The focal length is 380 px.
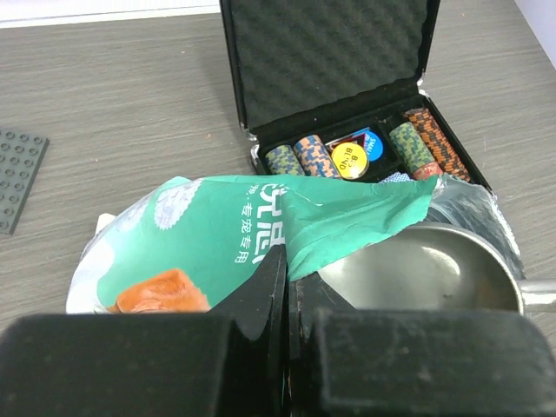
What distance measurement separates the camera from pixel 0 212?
44.2 centimetres

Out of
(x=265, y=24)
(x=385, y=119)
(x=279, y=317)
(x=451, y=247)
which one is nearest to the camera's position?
(x=279, y=317)

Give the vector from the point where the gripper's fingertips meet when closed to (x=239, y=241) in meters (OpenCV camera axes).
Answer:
(-0.021, -0.003, 0.029)

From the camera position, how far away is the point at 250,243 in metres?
0.174

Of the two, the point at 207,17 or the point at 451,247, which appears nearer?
the point at 451,247

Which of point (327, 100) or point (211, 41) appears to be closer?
point (327, 100)

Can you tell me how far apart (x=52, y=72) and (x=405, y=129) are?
0.497 meters

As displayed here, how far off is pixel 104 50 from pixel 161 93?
106 mm

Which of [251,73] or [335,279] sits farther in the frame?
[251,73]

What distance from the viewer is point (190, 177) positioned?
0.501 meters

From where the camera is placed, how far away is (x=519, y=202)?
57.5cm

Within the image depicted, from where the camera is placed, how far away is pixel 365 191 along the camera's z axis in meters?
0.170

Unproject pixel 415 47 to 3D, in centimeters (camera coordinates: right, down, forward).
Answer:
(20.1, -23.5, 53.8)

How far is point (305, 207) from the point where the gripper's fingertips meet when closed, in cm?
2.3

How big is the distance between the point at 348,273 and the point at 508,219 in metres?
0.496

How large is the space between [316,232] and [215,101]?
46.3 centimetres

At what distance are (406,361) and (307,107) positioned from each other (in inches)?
20.01

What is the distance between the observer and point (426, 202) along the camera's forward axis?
14.4 cm

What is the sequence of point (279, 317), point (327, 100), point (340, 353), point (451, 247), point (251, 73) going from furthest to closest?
point (327, 100)
point (251, 73)
point (451, 247)
point (279, 317)
point (340, 353)

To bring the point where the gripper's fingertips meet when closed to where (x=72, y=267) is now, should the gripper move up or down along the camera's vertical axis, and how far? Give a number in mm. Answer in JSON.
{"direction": "down", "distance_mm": 49}

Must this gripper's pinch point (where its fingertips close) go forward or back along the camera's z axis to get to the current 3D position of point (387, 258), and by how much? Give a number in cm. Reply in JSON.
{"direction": "forward", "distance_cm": 3.2}

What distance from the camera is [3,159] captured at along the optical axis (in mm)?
460

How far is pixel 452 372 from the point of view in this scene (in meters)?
0.030

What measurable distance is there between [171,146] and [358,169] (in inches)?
10.16

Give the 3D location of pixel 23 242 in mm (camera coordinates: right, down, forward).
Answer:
(-294, 40, 441)

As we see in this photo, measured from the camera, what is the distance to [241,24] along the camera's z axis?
1.321 ft

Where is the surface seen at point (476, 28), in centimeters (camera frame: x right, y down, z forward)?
(38.1, -34.6, 70.0)
